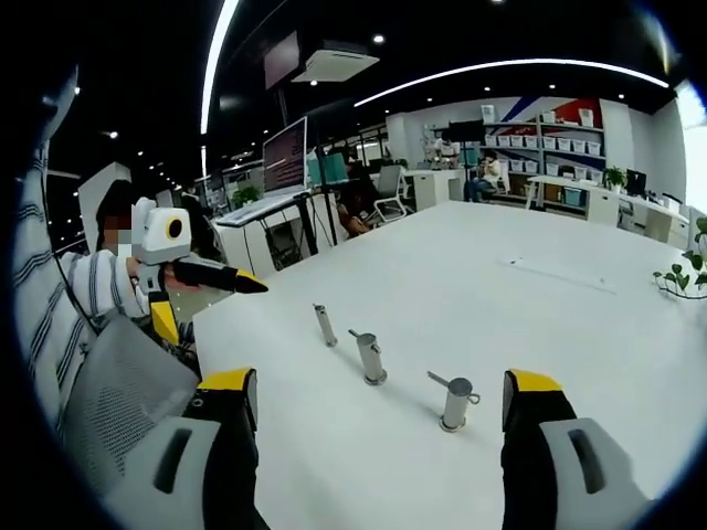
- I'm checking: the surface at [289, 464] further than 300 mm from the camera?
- No
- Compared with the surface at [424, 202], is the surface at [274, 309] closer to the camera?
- Yes
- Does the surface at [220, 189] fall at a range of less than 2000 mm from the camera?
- No
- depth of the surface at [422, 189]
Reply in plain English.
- 3396 mm, roughly.
